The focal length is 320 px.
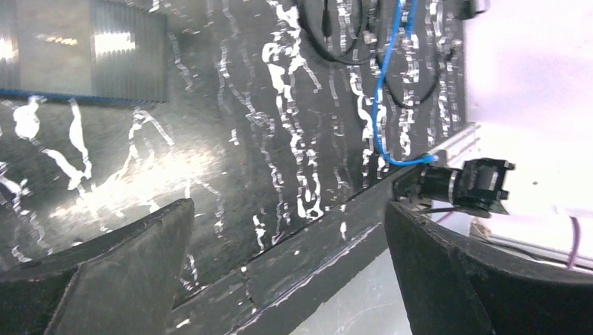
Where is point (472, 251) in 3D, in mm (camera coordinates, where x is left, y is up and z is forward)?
(-47, -23, 86)

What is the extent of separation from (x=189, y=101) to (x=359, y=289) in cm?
38.1

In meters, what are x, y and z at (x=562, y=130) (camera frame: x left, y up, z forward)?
(-0.544, 0.076, 0.657)

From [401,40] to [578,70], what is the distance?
37.8cm

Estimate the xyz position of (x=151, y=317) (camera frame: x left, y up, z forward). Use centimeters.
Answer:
(4.8, -5.0, 10.5)

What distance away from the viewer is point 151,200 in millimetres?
268

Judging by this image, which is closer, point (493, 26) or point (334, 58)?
point (334, 58)

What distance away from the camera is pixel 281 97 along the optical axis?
35.4 cm

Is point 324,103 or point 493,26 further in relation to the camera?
point 493,26

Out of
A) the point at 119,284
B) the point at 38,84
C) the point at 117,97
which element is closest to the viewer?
the point at 119,284

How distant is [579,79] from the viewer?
60.9 centimetres

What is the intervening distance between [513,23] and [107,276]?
81.3 cm

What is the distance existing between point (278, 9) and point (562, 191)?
1.407 ft

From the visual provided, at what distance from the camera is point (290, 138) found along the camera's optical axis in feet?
1.208

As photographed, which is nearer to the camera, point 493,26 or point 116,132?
point 116,132

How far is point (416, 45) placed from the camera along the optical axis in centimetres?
54.4

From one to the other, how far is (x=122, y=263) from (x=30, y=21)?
183 mm

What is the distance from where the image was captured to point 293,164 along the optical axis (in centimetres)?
37.6

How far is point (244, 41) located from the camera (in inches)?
12.37

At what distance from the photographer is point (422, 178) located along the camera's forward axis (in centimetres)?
57.3

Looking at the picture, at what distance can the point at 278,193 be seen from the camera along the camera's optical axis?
0.364 m

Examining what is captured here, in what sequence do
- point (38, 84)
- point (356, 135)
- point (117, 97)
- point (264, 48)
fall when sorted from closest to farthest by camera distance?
point (38, 84) < point (117, 97) < point (264, 48) < point (356, 135)

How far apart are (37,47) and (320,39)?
28.1 cm
